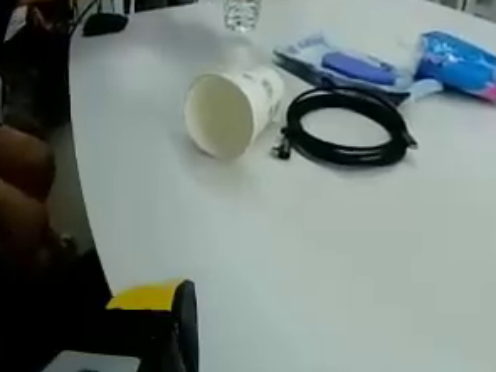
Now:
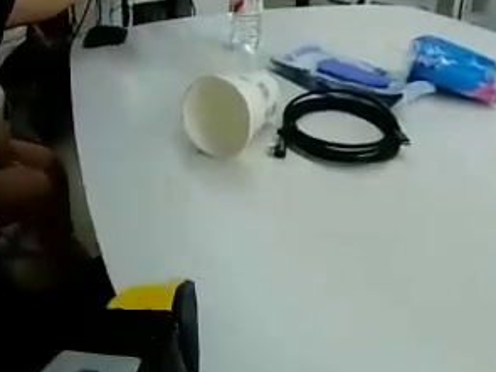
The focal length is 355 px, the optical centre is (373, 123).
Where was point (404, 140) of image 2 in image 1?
[411, 143]
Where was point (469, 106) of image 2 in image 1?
[476, 105]
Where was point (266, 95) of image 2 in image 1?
[270, 93]
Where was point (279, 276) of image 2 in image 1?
[284, 287]
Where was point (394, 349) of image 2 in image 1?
[398, 363]
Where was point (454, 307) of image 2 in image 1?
[459, 320]
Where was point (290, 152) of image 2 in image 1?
[294, 153]
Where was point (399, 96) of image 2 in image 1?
[406, 95]
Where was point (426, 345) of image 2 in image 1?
[430, 360]
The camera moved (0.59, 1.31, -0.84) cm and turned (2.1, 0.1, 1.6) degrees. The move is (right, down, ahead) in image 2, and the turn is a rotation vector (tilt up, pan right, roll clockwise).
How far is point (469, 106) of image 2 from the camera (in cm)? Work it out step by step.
Same point in image 1: (476, 105)
Lens distortion: small
Without the rotation = (476, 105) rotated by (-2.1, -0.1, -1.6) degrees = (475, 115)
Shift in y = 115 - 106 = 9 px, too small to triangulate
Depth ≈ 48.8 cm
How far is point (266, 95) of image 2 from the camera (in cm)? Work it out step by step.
Same point in image 1: (270, 93)
Lens distortion: small
Without the rotation = (270, 93) rotated by (-2.1, -0.1, -1.6) degrees = (269, 109)
Shift in y = 109 - 95 = 14 px
Pixels from centre = 109 - 123 = -14 px
Depth = (focal length * move down - pixels from centre * move ahead) / shift = (355 * 1.31 - (-14) * (-0.84)) / 14 = (465.05 - 11.76) / 14 = 453.29 / 14 = 32.4 cm
